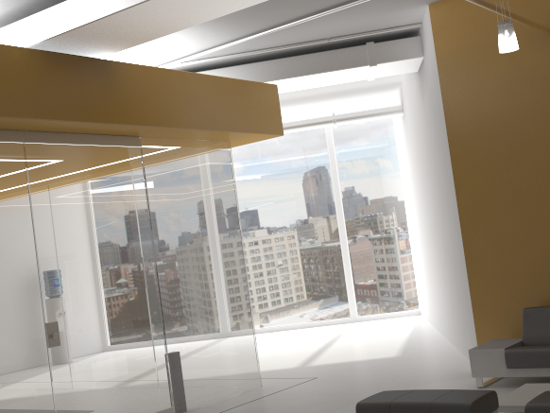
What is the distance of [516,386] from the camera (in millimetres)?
9051

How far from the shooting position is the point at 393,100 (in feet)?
57.1

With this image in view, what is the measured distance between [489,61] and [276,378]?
503cm

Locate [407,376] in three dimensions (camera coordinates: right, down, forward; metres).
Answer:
(1.64, 2.10, 10.47)

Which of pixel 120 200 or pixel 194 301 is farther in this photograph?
pixel 194 301

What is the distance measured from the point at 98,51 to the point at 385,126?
1070 centimetres

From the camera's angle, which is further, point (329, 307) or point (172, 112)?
point (329, 307)

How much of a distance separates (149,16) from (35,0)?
52.5 inches

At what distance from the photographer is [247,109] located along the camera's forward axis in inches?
424

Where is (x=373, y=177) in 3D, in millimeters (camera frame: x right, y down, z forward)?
(2141, -637, 18474)

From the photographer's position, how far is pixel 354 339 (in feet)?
49.6

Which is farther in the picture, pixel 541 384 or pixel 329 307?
pixel 329 307

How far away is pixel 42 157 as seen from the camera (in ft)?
28.0

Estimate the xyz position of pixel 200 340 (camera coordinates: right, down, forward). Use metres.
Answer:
(-0.91, 1.64, 10.16)

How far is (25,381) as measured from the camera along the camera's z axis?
26.2ft

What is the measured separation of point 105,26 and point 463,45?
4536mm

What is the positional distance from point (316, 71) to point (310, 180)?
700cm

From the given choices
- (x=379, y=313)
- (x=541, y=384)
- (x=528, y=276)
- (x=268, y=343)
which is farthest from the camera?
(x=379, y=313)

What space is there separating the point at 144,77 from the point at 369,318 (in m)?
10.4

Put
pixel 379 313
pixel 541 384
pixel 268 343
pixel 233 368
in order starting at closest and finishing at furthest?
pixel 541 384, pixel 233 368, pixel 268 343, pixel 379 313

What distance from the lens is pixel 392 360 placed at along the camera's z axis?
11995mm

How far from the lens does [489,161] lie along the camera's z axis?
33.1ft

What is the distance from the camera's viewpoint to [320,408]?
906 centimetres
